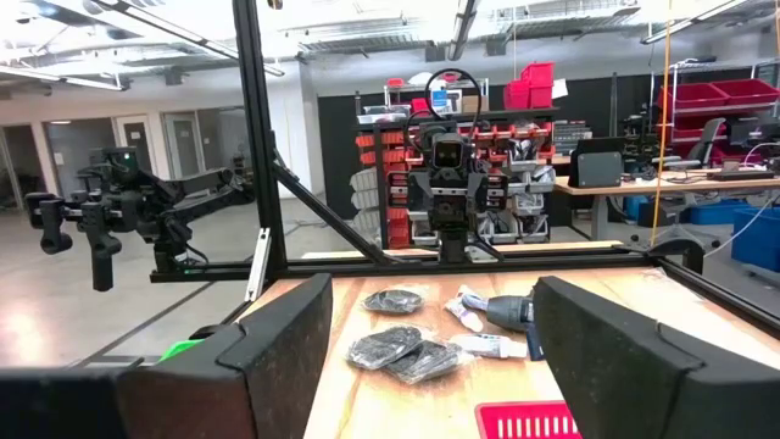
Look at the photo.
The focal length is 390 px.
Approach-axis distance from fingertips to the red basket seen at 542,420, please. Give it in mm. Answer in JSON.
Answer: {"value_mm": 124}
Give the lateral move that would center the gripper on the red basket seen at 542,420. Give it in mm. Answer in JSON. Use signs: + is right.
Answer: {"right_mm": 102}
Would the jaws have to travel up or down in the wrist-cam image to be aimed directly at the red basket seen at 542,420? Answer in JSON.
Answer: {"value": "down"}
